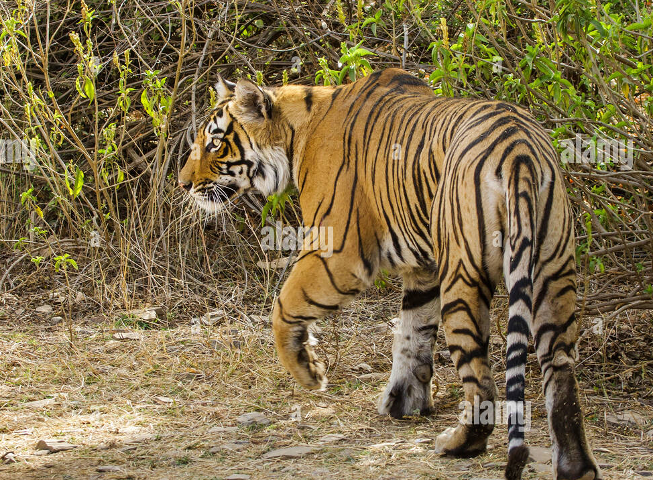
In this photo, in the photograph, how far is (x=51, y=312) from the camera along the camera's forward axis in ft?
46.4

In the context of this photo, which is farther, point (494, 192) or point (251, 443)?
point (251, 443)

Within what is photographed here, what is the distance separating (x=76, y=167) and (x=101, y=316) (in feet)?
4.76

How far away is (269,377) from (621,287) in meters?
2.45

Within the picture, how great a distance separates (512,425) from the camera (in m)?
7.10

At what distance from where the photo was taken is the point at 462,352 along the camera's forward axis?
7855 millimetres

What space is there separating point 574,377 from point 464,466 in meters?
1.02

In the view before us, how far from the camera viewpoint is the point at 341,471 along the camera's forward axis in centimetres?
840

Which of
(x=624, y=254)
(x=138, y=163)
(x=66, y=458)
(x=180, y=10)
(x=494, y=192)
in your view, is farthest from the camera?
(x=138, y=163)

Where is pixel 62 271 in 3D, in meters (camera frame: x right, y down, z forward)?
(-2.20, 0.26, 14.85)

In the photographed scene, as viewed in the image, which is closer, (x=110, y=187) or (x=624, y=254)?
(x=624, y=254)

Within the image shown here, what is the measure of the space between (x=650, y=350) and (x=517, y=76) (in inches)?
74.8

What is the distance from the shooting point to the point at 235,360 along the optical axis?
464 inches

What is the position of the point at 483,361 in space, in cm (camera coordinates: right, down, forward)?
(68, 53, 782)

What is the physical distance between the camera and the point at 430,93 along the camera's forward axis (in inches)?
394

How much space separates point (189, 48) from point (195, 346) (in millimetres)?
3030

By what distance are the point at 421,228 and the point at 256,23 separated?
722 centimetres

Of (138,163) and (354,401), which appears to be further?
(138,163)

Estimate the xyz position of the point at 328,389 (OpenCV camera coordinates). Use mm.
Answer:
(11, 946, 11284)

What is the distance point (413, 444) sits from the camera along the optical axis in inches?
360

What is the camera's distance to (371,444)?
925cm

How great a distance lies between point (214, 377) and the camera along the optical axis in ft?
37.6

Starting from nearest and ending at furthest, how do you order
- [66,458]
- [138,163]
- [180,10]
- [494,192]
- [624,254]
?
[494,192], [66,458], [624,254], [180,10], [138,163]
